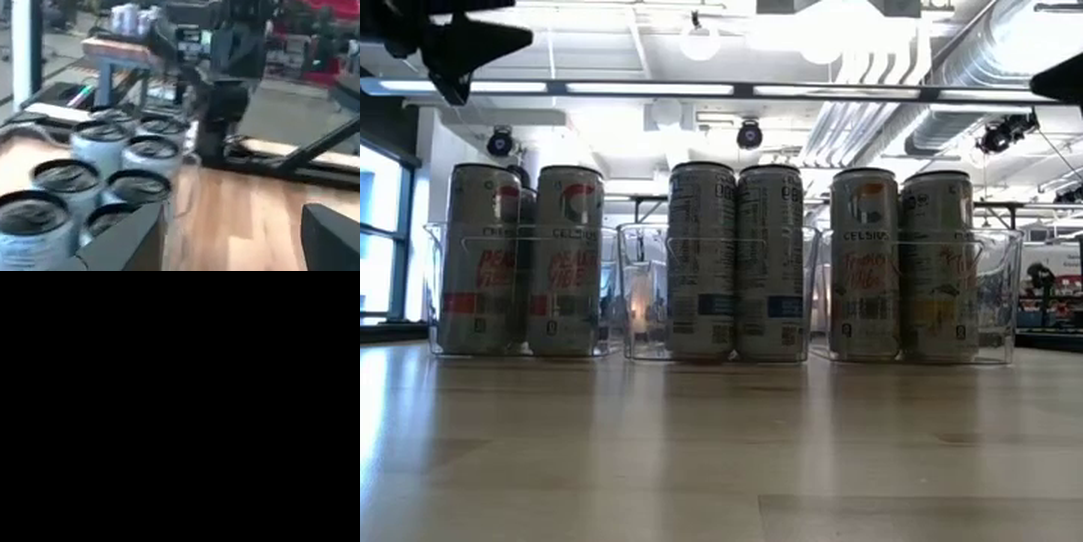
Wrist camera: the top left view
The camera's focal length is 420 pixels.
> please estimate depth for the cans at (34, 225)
269 mm
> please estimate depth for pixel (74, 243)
284 mm
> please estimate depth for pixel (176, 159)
393 mm
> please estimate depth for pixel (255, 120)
3446 mm
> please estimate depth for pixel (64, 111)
888 mm
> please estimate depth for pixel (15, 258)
258 mm
